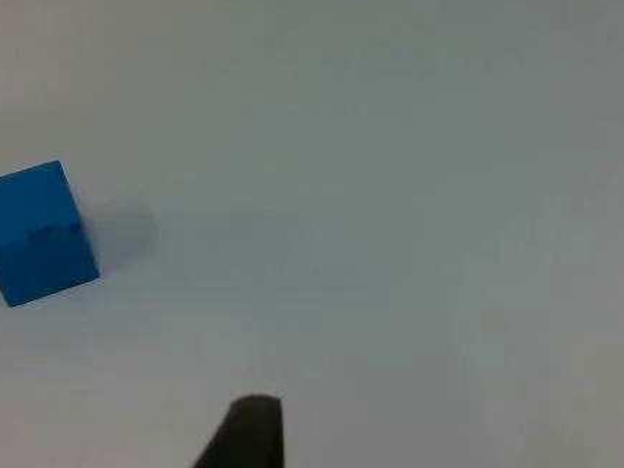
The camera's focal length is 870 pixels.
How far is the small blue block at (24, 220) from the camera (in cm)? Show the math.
Real span ≈ 6.6 cm
Edge pixels: (9, 175), (50, 292)
Span in the image = √((50 - 9)² + (292 - 175)²) = 124 px
Distance from the camera = focal length · real span / span in the image = 870 · 6.6 / 124 = 46.3 cm
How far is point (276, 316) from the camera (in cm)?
46.1
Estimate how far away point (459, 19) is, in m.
0.626
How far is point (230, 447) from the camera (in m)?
0.100
